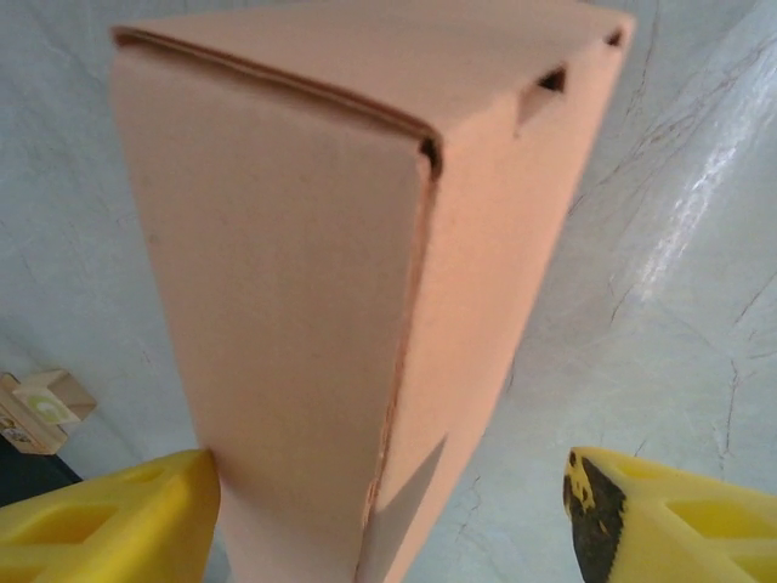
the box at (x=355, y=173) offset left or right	0.4 centimeters left.
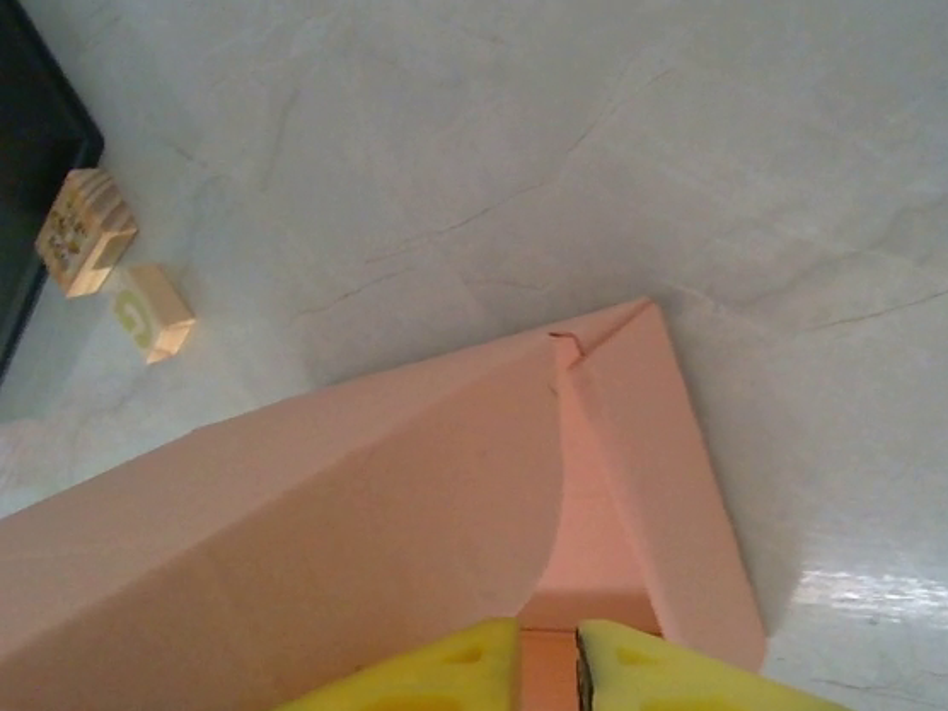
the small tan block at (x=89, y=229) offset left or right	18.6 centimeters left.
